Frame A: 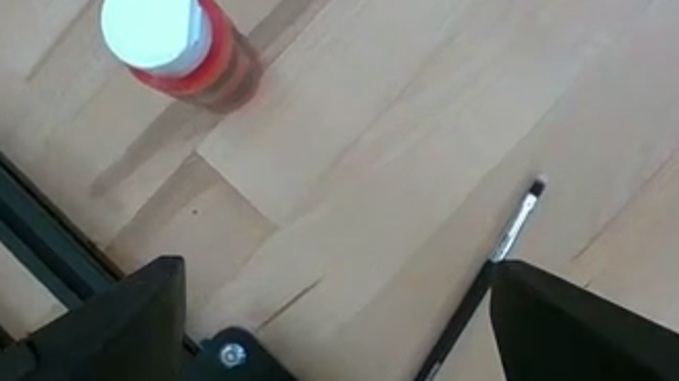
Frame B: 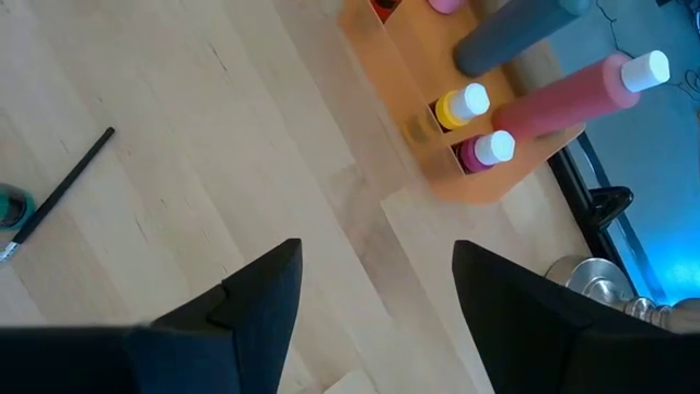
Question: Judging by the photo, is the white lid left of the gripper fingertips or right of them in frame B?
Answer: right

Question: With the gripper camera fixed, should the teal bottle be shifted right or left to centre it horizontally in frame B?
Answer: right

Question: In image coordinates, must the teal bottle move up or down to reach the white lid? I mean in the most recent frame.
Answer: up

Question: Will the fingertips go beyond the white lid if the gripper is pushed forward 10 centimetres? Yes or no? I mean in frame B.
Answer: No

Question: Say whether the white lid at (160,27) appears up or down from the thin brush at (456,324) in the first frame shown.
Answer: up

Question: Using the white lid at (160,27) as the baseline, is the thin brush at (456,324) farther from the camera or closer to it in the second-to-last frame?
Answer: farther

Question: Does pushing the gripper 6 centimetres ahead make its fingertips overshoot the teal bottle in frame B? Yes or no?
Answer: No

